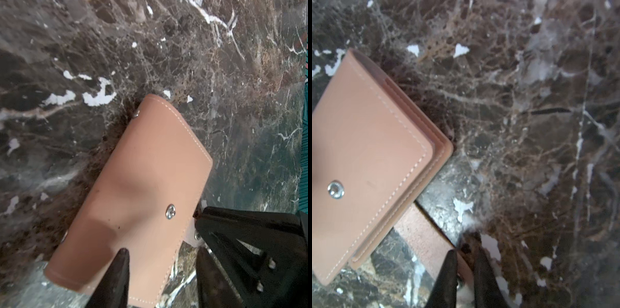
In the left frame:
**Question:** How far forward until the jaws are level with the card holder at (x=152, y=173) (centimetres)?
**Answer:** 3.6 centimetres

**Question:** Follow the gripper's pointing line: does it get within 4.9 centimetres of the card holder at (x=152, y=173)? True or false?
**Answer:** True

